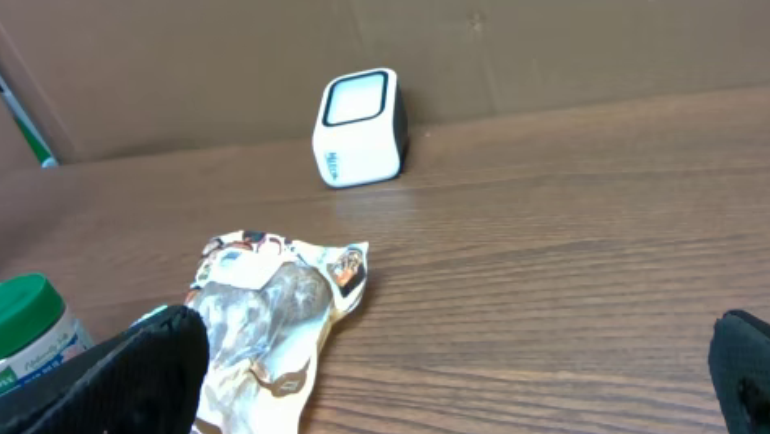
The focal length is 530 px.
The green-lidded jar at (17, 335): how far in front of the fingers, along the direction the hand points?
17.5 cm.

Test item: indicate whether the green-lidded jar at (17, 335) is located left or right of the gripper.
Left.

